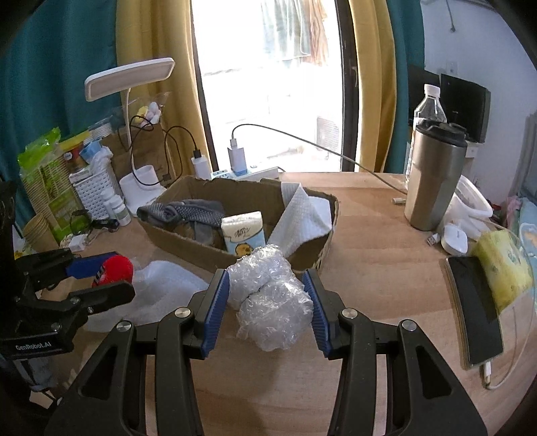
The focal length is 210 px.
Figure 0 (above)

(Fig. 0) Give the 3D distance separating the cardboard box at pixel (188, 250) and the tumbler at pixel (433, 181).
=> 0.340 meters
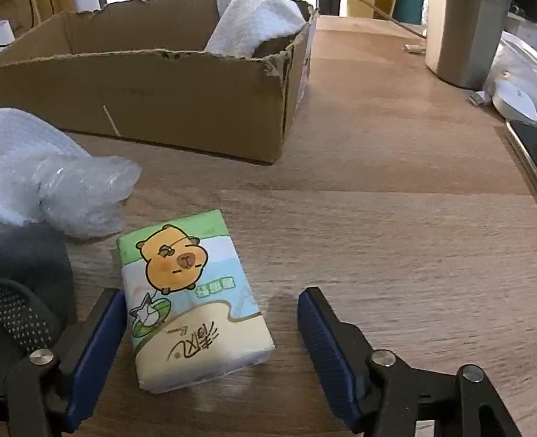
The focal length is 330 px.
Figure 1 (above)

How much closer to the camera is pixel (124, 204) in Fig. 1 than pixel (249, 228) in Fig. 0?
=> 0.059 meters
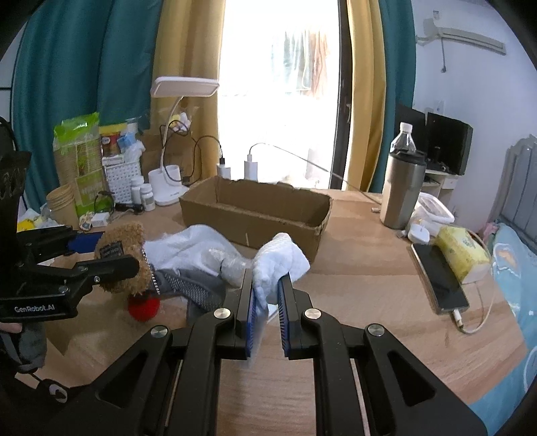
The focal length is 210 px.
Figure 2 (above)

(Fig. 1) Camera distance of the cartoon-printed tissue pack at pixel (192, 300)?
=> 0.108 meters
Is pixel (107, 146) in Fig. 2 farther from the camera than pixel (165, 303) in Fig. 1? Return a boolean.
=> true
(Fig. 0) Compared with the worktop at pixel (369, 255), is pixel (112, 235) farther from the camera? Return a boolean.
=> true
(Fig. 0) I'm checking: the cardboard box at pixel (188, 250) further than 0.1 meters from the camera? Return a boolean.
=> true
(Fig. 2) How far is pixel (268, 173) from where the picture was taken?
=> 2.402 meters
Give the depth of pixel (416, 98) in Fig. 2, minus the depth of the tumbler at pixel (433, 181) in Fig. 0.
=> 1.124 meters
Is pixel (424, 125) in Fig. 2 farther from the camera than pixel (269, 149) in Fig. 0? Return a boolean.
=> false
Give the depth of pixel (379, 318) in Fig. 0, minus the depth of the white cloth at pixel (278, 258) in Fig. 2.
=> 0.066 meters
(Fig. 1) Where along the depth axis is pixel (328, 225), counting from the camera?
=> 0.162 meters
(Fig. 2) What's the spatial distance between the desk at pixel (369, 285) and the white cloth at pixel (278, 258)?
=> 0.220 meters
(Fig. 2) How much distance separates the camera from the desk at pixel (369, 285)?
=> 0.263 meters
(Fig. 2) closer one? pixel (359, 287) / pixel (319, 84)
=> pixel (359, 287)
